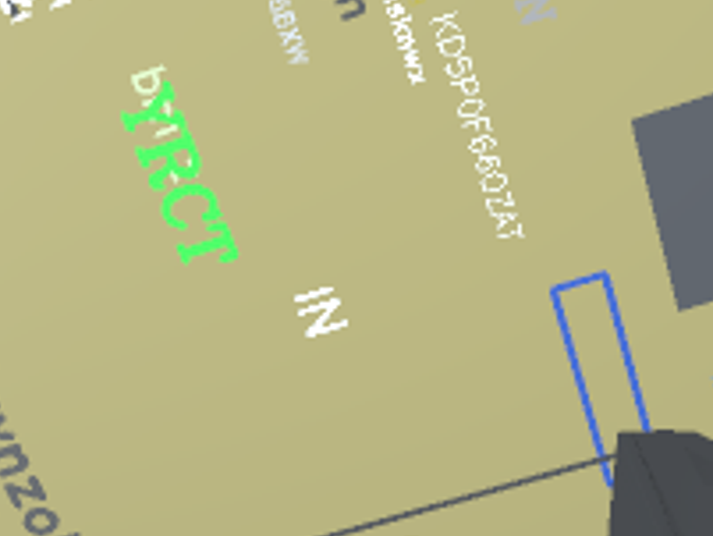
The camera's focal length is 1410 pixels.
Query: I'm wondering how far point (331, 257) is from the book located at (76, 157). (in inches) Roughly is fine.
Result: Best guess: 1in.
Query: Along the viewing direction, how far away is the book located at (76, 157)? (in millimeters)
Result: It's roughly 151mm from the lens.
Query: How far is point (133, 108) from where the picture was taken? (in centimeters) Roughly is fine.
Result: Its depth is about 15cm.
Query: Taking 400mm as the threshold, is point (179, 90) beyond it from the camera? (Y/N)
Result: N
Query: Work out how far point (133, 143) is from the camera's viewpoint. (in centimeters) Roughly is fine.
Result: Roughly 15cm from the viewpoint.
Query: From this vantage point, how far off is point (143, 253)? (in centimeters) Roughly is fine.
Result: Around 16cm.
